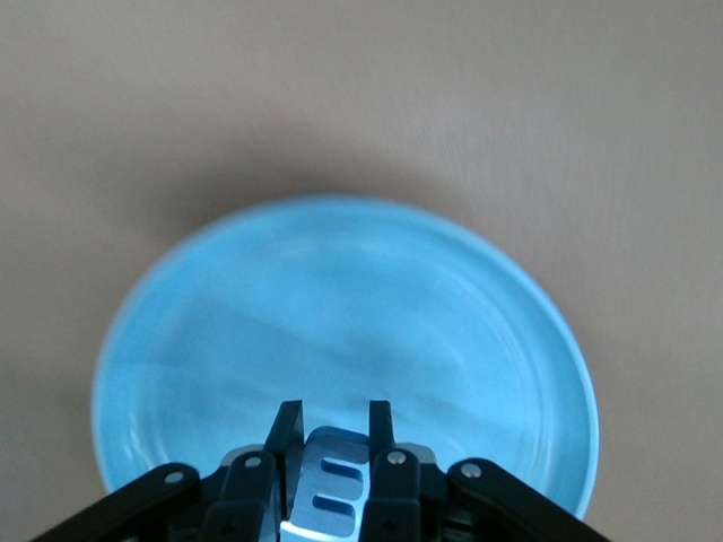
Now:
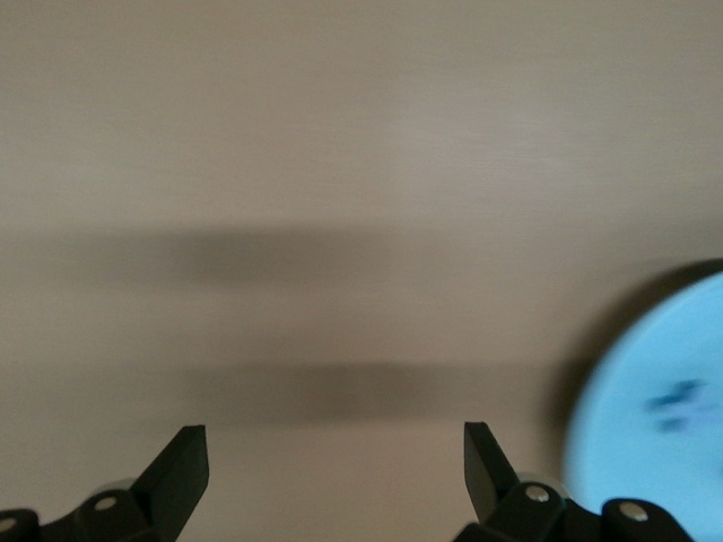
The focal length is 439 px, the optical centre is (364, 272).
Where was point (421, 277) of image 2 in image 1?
[43, 71]
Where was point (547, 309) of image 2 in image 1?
[179, 180]
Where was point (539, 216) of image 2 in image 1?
[204, 55]
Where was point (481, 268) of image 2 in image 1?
[117, 92]
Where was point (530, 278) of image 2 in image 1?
[170, 131]
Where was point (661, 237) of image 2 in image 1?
[340, 148]
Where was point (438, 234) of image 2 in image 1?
[77, 24]
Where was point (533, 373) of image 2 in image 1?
[141, 252]
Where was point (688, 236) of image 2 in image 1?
[372, 161]
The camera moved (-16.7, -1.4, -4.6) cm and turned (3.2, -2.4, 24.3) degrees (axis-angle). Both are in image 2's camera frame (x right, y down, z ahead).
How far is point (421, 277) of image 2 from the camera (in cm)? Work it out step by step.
In image 1: (43, 71)
Lens distortion: small
Without the rotation = (43, 71) rotated by (-3.2, 2.4, -24.3) degrees = (28, 243)
Disparity in x = 28 - 421 = -393 px
Pixels from centre = 28 - 364 = -336 px
Depth = (focal length * move right - pixels from centre * move ahead) / disparity = (439 * (-16.7) - (-336) * (-4.6)) / (-393) = (-7331.3 - 1545.6) / (-393) = -8876.9 / (-393) = 22.6 cm
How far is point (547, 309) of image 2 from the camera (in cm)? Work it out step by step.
In image 1: (179, 180)
Lens distortion: small
Without the rotation = (179, 180) rotated by (-3.2, 2.4, -24.3) degrees = (185, 284)
Disparity in x = 185 - 547 = -362 px
Pixels from centre = 185 - 364 = -179 px
Depth = (focal length * move right - pixels from centre * move ahead) / disparity = (439 * (-16.7) - (-179) * (-4.6)) / (-362) = (-7331.3 - 823.4) / (-362) = -8154.7 / (-362) = 22.5 cm
